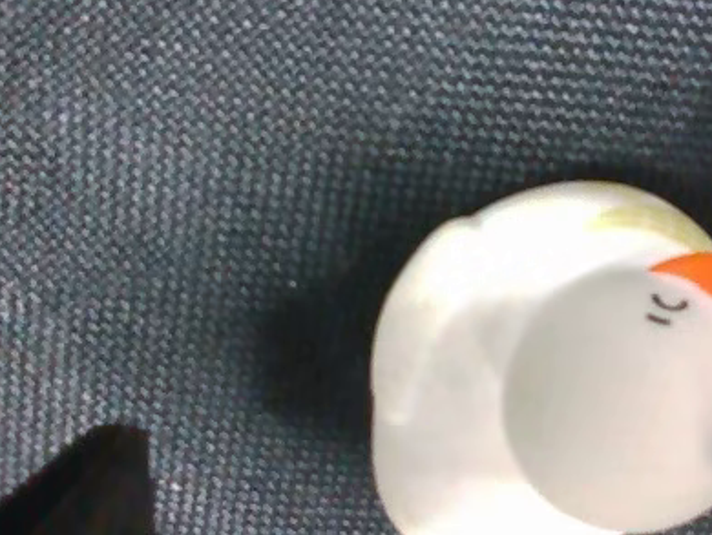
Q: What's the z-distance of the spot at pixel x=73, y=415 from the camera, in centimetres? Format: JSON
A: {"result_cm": 15.7}
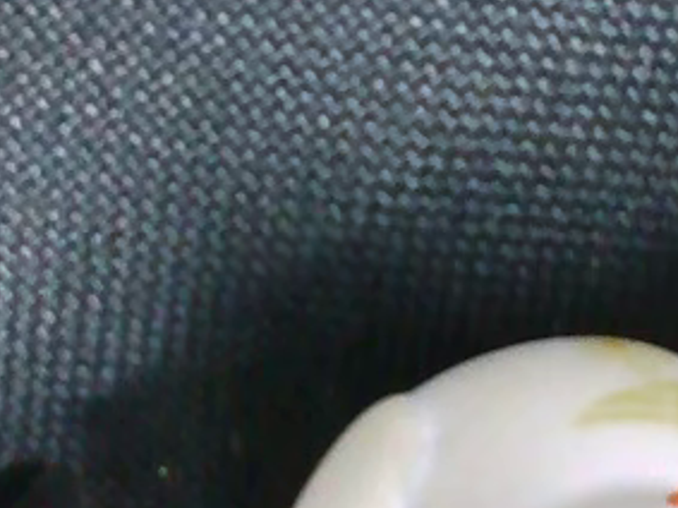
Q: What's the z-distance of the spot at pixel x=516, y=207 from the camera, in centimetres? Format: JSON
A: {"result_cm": 12.5}
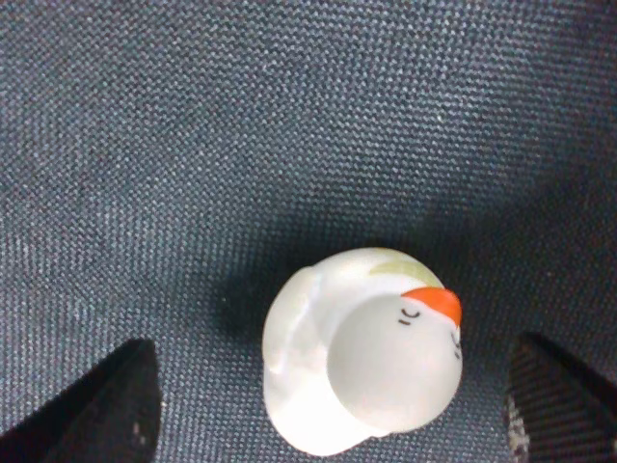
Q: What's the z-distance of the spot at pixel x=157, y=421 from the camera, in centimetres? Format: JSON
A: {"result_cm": 11.3}
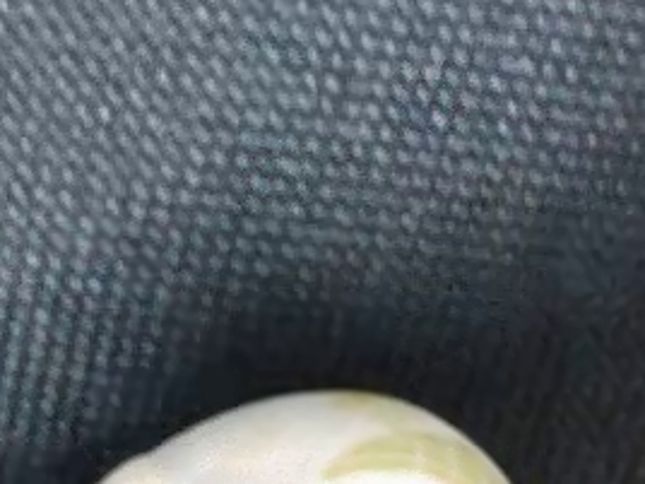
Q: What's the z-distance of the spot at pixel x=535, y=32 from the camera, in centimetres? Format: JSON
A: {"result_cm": 12.0}
